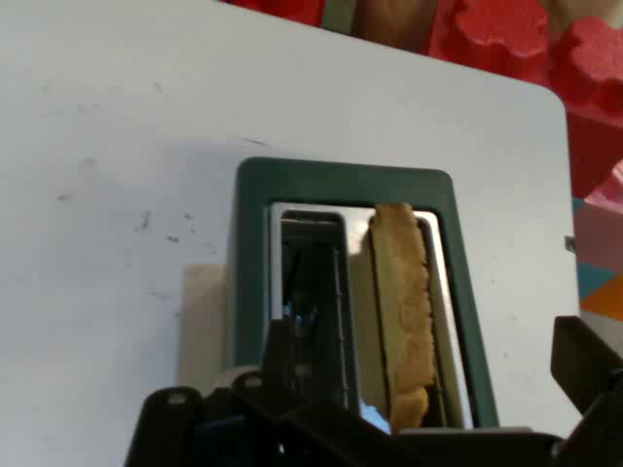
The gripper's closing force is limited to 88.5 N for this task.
> Out of the point at x=169, y=202 and the bread located at x=401, y=293, which one is the farther away?
the point at x=169, y=202
> From the camera, how far is the point at x=26, y=267, in meters?
0.439 metres
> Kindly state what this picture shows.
The picture shows a two-slot toaster on a white surface, viewed from above, with bread in one slot and parts of a dark gripper in the foreground.
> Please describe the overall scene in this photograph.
A dark green appliance resembling a toaster, with two slots and a metallic top, stands on a white surface. A slice of bread sits in one slot while the other is empty. Dark gripper parts appear along the lower edge, and red and other brightly coloured items are visible beyond the surface.
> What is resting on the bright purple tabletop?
The tabletop is white, not purple; a toaster rests on it.
> Find the depth of the point at x=157, y=305. Report lengths in meters.
0.440 metres
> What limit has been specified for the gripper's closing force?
88.5 N
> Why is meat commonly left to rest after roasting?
Resting helps the meat retain its juices when it is carved.
